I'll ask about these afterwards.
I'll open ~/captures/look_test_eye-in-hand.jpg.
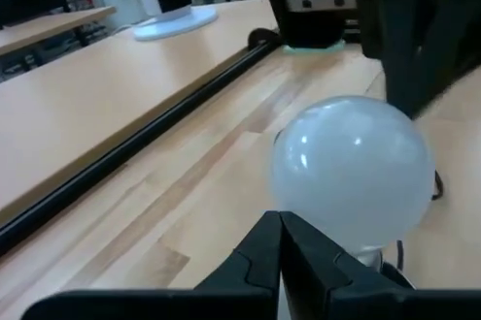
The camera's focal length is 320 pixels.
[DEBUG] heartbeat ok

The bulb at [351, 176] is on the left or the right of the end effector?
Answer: Looks like right.
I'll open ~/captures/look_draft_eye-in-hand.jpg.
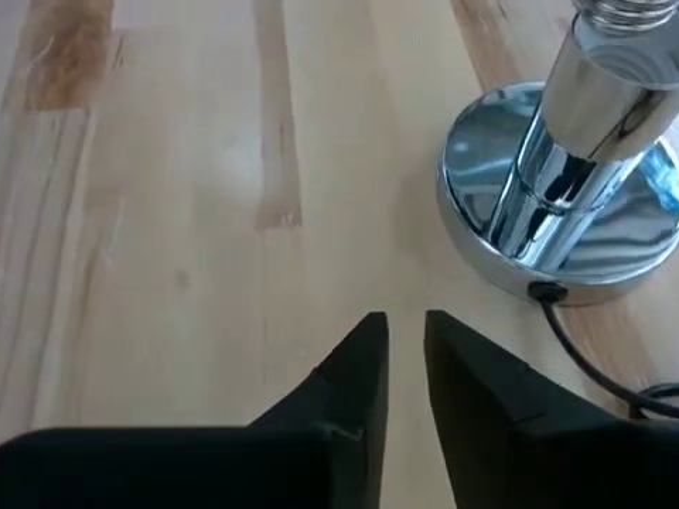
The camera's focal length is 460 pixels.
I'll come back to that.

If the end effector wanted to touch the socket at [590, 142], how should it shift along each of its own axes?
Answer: It's 54 mm to the right, 38 mm up and 44 mm forward.
